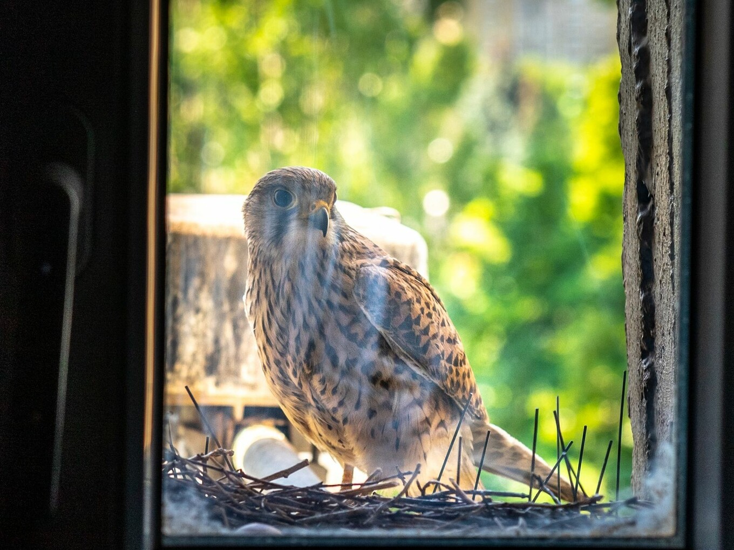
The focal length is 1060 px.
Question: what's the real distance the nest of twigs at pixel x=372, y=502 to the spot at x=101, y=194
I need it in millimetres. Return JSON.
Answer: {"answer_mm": 310}

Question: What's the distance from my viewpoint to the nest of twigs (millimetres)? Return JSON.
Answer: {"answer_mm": 809}

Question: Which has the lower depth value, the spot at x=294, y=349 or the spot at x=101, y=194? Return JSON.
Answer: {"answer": "spot at x=101, y=194"}

